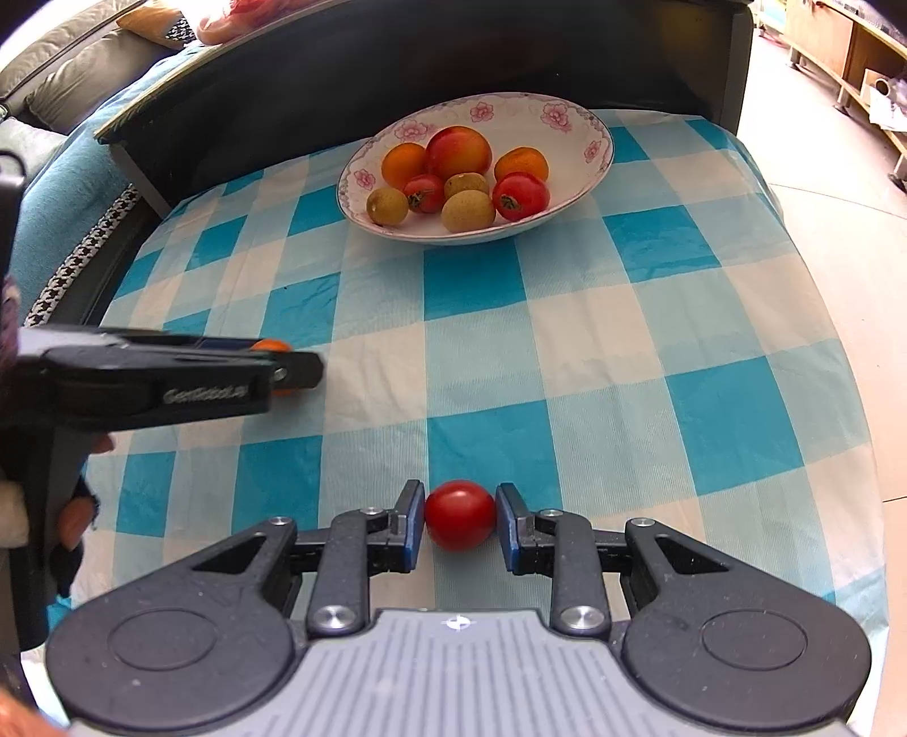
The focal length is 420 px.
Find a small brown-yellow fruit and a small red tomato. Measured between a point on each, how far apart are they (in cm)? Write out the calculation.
Small brown-yellow fruit: at (467, 211), depth ≈ 21.5 cm
Small red tomato: at (461, 513), depth ≈ 13.1 cm
Gap in the image plane ≈ 13.8 cm
Depth gap = 21.5 - 13.1 = 8.4 cm
Total distance = √(gap in the image plane² + depth gap²) = √(13.8² + 8.4²) = 16.2 cm
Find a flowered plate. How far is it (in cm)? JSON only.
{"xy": [574, 142], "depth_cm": 24.5}
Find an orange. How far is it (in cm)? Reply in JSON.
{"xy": [527, 160], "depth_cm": 22.2}
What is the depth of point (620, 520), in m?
0.154
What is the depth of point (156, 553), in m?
0.193
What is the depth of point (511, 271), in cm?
22.6
